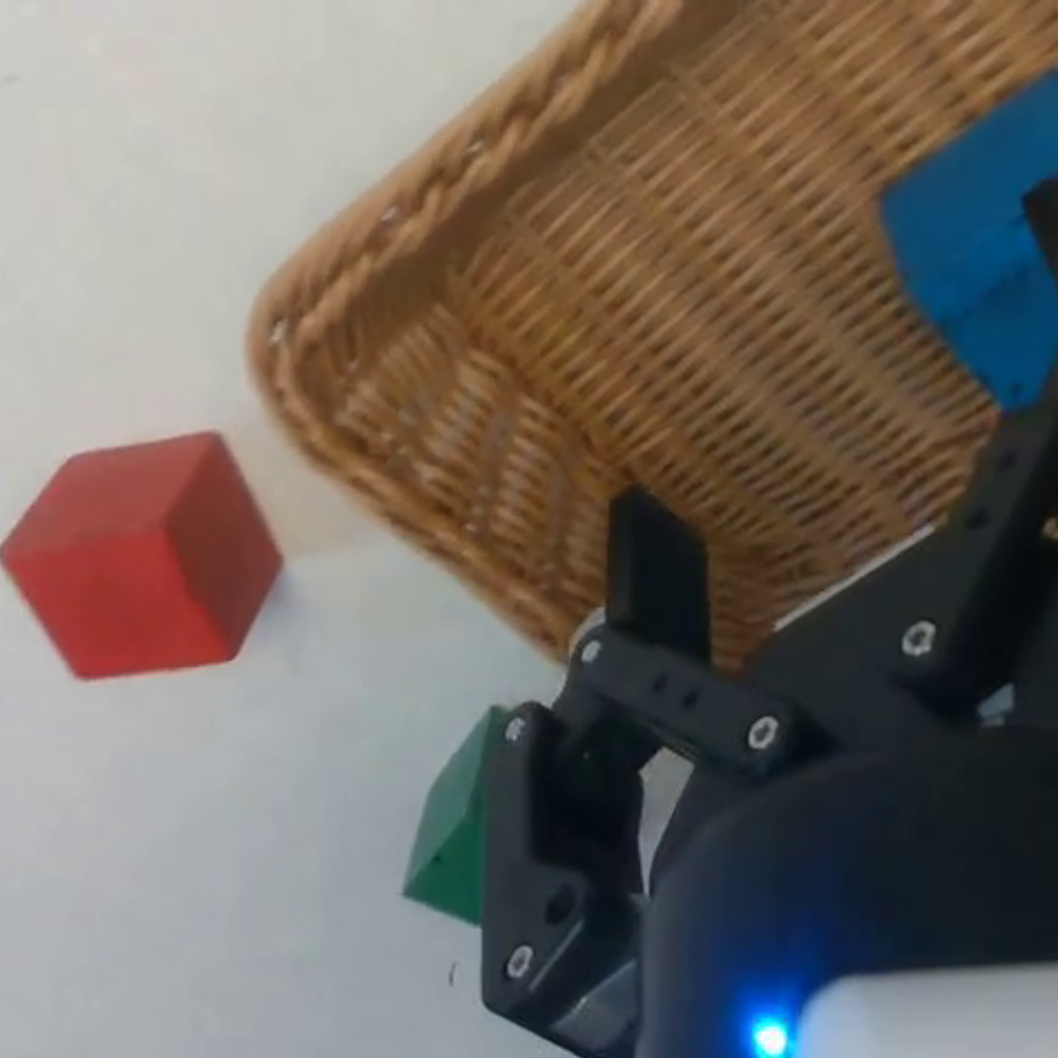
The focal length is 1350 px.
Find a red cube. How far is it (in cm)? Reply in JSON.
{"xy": [141, 556], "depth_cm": 36.5}
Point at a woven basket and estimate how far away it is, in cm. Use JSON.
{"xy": [623, 280], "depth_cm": 34.7}
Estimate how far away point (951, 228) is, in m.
0.286
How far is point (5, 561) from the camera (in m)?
0.369
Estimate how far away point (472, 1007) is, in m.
0.567
